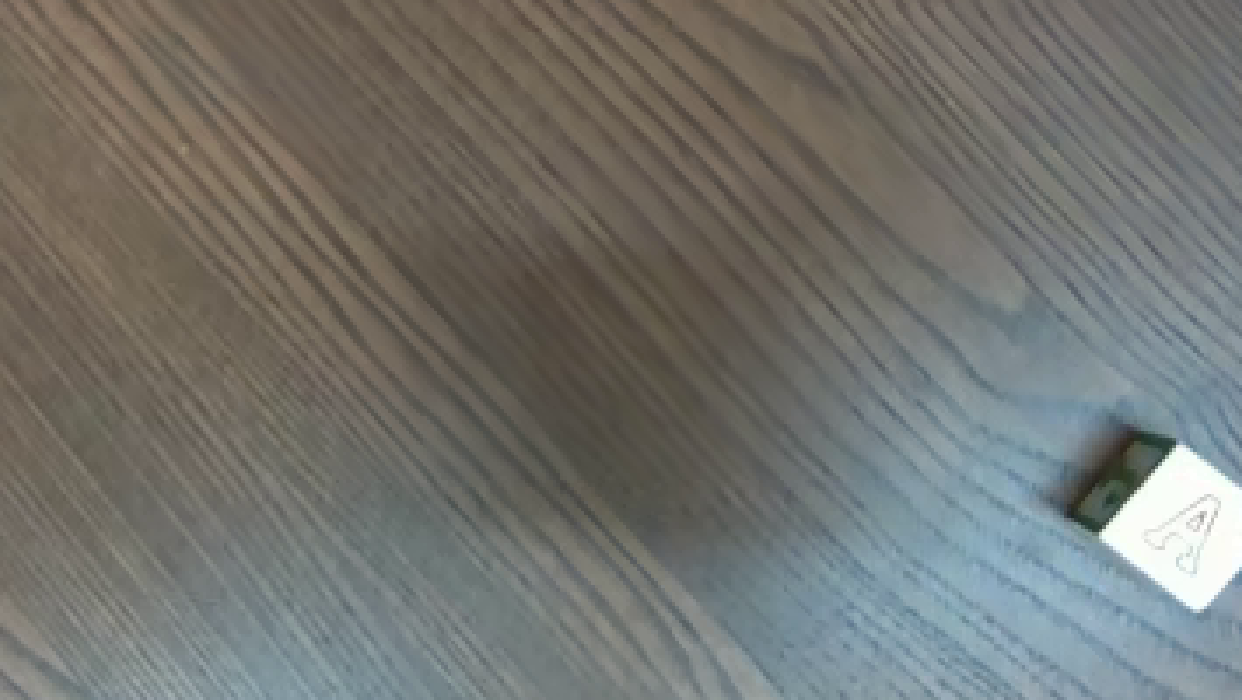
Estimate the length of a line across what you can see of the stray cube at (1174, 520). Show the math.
Physical size: about 2.9 cm
Endpoints: (1137, 568), (1212, 471)
Size in pixels = sqrt((1212 - 1137)^2 + (568 - 471)^2) = 123 px
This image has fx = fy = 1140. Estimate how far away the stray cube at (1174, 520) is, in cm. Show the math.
Distance = focal length * physical size / size in pixels = 1140 * 2.9 / 123 = 26.9 cm
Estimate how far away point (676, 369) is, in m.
0.318
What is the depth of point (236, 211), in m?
0.333
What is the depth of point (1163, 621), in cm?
30.3
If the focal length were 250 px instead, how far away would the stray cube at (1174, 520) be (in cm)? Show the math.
Distance = focal length * physical size / size in pixels = 250 * 2.9 / 123 = 5.9 cm
